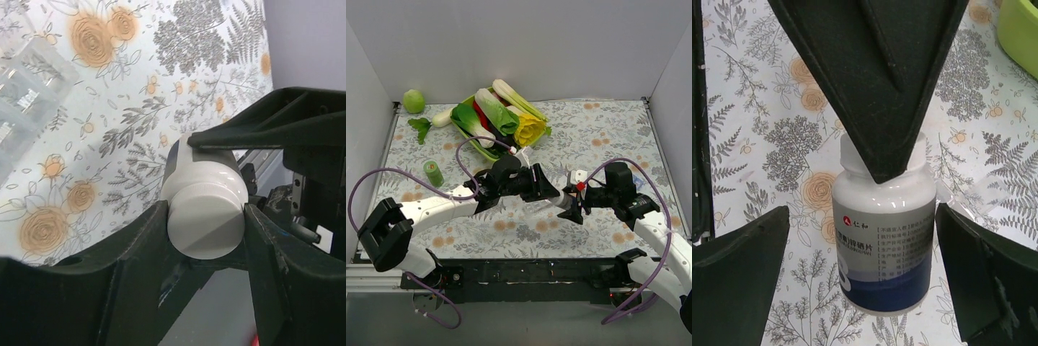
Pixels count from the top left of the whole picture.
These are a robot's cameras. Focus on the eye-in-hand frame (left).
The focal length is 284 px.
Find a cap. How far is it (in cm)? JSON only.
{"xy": [204, 205], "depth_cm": 13.3}
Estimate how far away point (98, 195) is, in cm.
27.7
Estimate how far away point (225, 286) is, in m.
0.518
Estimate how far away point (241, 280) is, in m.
0.574
